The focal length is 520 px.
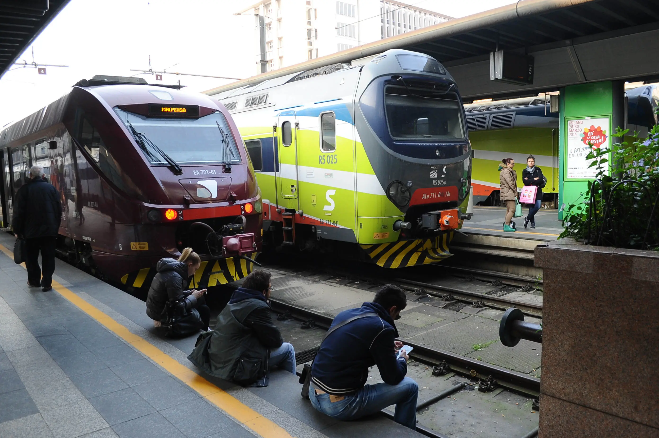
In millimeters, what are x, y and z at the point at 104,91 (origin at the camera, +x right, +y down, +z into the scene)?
(-3238, -1840, 7543)

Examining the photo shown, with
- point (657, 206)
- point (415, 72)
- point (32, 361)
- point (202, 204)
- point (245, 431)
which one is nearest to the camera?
point (657, 206)

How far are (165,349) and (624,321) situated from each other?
406 centimetres

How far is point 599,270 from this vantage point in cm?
281

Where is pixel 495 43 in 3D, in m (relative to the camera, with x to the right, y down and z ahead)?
(3.79, -4.00, 11.94)

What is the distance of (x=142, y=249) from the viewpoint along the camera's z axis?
7023mm

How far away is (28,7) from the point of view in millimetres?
6688

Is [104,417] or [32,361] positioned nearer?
[104,417]

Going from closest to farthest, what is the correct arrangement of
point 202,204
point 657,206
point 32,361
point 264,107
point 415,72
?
point 657,206 < point 32,361 < point 202,204 < point 415,72 < point 264,107

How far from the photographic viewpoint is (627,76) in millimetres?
11445

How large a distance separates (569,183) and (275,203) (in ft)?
24.5

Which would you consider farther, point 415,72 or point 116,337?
point 415,72

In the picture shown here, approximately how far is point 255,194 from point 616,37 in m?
8.63

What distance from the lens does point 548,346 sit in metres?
3.03

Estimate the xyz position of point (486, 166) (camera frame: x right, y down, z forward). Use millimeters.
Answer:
(5412, -1828, 18094)

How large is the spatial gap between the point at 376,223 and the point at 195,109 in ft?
11.0

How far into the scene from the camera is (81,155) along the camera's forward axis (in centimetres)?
769

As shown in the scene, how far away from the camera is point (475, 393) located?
5.16 m

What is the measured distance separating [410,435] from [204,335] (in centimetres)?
211

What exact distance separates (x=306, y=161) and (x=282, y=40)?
7409 cm

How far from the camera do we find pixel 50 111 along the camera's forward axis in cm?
880

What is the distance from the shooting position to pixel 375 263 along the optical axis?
9.49 metres

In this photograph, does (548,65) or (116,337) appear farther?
(548,65)
